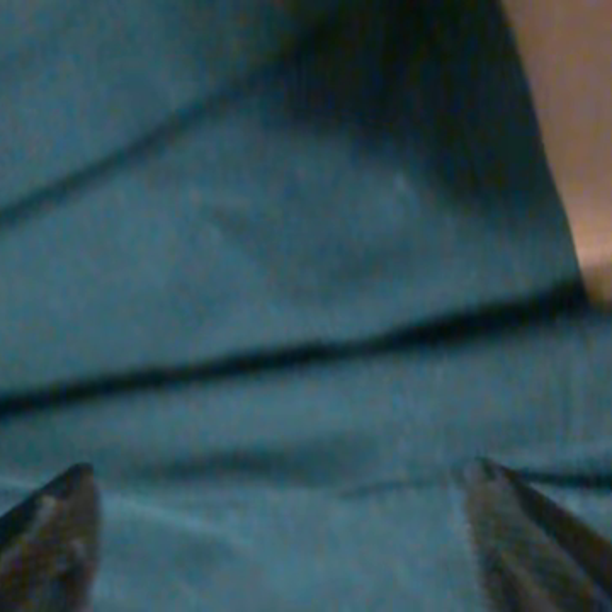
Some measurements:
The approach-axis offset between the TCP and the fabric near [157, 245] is 9.2 centimetres.
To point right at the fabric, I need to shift 3.8 centimetres left and 1.6 centimetres up.
